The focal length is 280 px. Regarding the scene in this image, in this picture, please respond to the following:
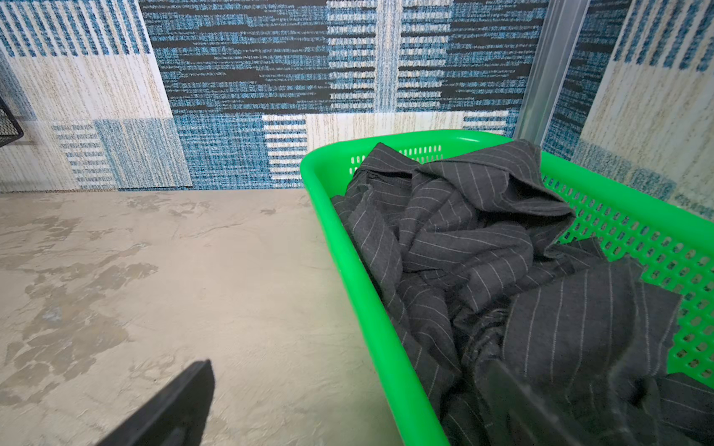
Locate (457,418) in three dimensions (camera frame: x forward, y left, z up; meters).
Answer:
(0.155, -0.054, -0.099)

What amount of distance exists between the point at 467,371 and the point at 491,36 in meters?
0.422

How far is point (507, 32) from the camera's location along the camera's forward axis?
403 millimetres

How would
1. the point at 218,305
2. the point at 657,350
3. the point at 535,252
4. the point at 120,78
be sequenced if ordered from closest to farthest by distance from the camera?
1. the point at 657,350
2. the point at 535,252
3. the point at 218,305
4. the point at 120,78

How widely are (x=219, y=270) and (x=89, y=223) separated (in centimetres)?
23.9

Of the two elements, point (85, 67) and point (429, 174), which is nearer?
point (429, 174)

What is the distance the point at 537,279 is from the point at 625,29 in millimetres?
296

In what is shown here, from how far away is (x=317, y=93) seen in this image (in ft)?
1.431

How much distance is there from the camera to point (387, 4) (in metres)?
0.381

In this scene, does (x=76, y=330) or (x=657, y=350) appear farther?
(x=76, y=330)

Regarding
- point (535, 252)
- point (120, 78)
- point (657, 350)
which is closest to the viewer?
point (657, 350)

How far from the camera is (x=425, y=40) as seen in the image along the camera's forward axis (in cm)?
40.6

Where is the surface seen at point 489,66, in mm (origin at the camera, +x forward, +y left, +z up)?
(424, -196, 218)

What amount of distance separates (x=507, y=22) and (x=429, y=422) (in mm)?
475

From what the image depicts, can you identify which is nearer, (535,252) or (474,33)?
(535,252)

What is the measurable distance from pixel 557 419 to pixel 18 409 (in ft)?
1.072

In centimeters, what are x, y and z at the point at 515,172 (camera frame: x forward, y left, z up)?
(24.5, -13.5, 4.1)

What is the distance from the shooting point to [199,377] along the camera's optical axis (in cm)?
8.6

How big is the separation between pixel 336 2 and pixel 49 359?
47.0 centimetres

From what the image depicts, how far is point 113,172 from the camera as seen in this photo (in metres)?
0.478

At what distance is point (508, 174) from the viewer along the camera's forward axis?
0.241 metres

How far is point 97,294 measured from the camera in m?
0.281

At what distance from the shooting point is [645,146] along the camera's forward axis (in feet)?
0.980
